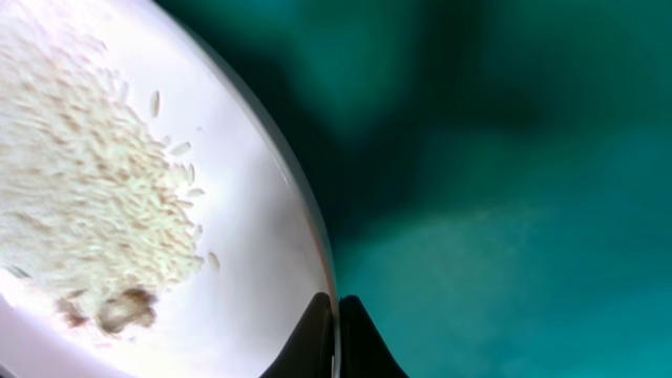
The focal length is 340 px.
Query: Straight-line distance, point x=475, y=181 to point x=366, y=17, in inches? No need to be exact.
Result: ~2 in
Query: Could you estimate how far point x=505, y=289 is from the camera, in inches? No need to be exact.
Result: ~4 in
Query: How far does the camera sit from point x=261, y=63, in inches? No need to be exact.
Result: ~4 in
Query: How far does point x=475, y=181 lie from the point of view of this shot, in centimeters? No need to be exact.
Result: ~10 cm
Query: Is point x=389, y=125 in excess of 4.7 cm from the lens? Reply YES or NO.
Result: YES
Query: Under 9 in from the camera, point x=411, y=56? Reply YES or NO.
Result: YES
